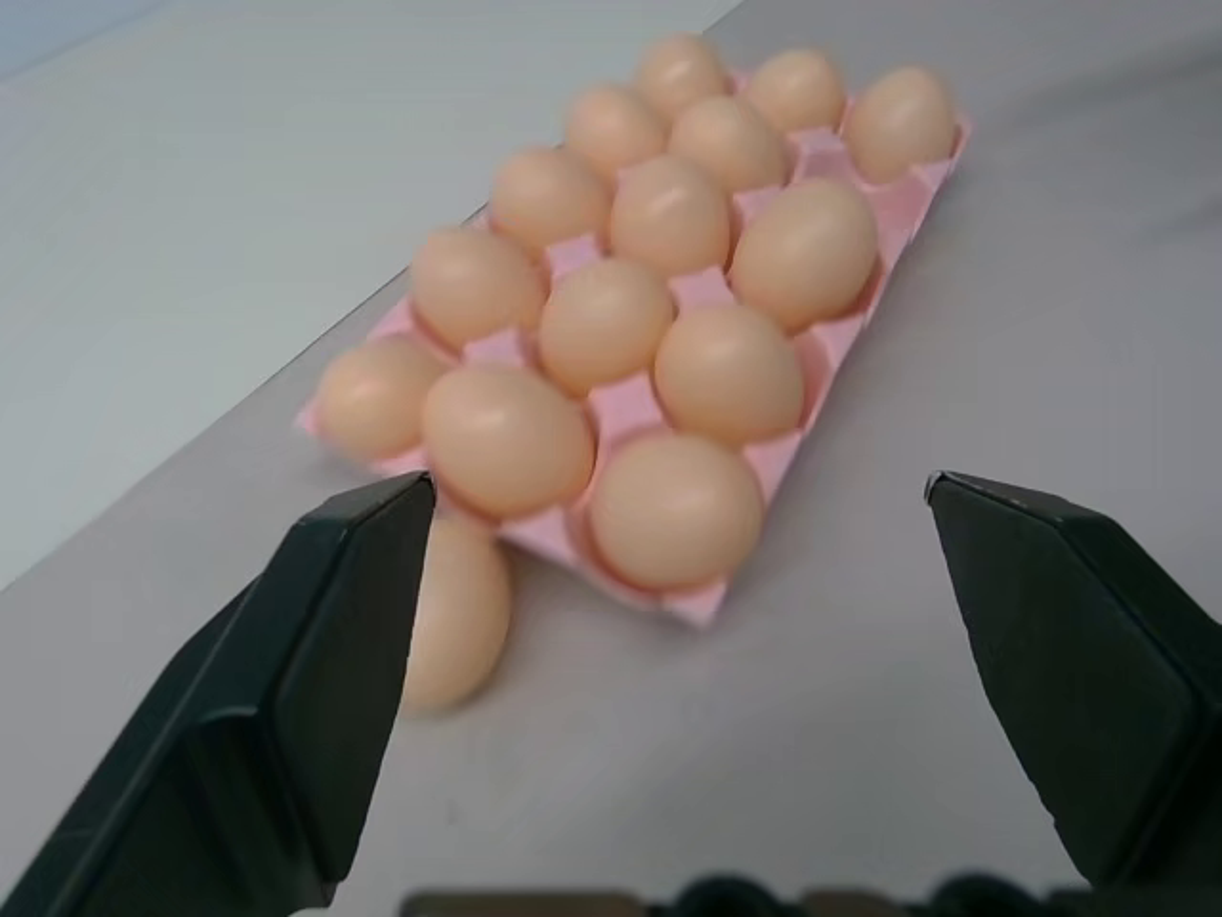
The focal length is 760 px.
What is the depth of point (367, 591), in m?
0.08
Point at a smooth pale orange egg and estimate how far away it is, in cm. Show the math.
Pixel: (375, 386)
Edges: (353, 457), (398, 335)
Apparent size = sqrt((398 - 353)^2 + (457 - 335)^2) = 130 px
Physical size: about 3.6 cm
Depth = focal length * physical size / apparent size = 760 * 3.6 / 130 = 21.0 cm
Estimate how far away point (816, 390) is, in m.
0.20
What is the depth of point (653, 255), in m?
0.22
